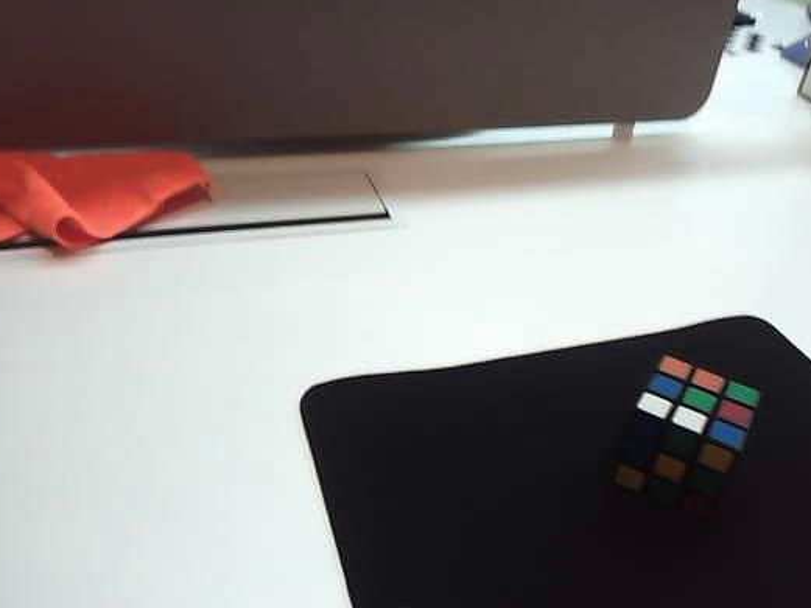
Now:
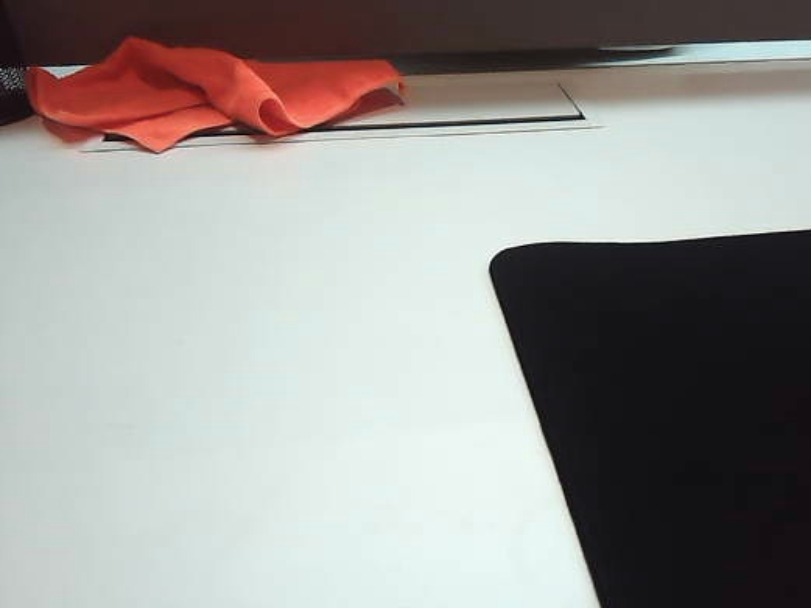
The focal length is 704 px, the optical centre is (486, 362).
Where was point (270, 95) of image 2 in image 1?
[66, 212]
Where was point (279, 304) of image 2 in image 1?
[89, 466]
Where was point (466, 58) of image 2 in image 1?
[275, 140]
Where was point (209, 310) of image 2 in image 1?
[16, 481]
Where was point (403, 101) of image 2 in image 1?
[211, 197]
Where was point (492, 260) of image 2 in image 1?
[302, 397]
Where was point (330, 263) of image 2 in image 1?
[141, 411]
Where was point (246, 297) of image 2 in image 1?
[54, 462]
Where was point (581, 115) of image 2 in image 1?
[386, 213]
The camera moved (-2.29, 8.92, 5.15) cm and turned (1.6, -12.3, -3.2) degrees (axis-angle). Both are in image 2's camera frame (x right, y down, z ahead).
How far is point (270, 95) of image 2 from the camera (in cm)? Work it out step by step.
In image 1: (66, 212)
Lens distortion: small
Corrected for the turn = (66, 212) rotated by (-1.6, 12.3, 3.2) degrees = (259, 229)
Parallax in y = 229 - 95 = 134 px
Pixels from centre = 229 - 362 = -133 px
Depth = (focal length * move down - pixels from centre * move ahead) / parallax = (704 * 8.92 - (-133) * 5.15) / 134 = (6279.68 - (-684.95)) / 134 = 6964.63 / 134 = 52.0 cm
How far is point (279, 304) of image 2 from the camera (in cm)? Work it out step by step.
In image 1: (89, 466)
Lens distortion: small
Corrected for the turn = (89, 466) rotated by (-1.6, 12.3, 3.2) degrees = (263, 460)
Parallax in y = 460 - 304 = 156 px
Pixels from centre = 460 - 362 = 98 px
Depth = (focal length * move down - pixels from centre * move ahead) / parallax = (704 * 8.92 - 98 * 5.15) / 156 = (6279.68 - 504.7) / 156 = 5774.98 / 156 = 37.0 cm
